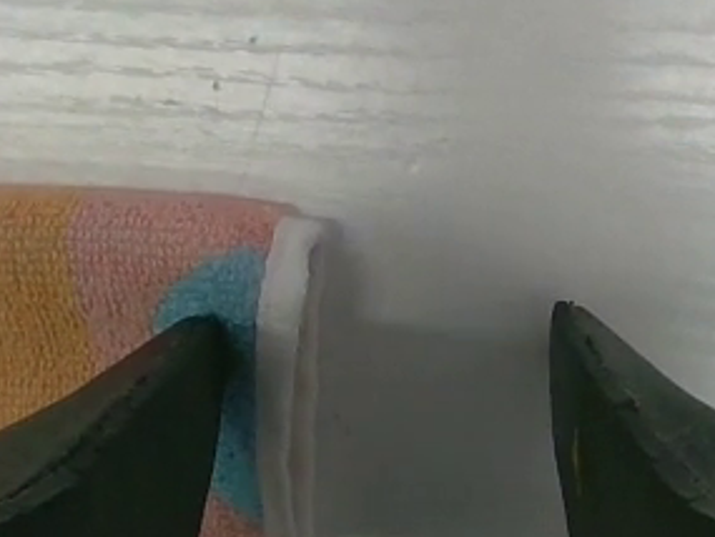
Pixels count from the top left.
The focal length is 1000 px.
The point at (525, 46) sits 14.5 cm from the camera.
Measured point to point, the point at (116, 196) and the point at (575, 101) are 7.2 cm apart.
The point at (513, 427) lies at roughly 15.4 cm from the camera.
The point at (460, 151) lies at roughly 14.9 cm from the camera.
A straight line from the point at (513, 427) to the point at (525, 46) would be 5.8 cm long.
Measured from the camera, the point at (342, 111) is 15.1 cm away.
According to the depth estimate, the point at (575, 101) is 14.5 cm from the camera.
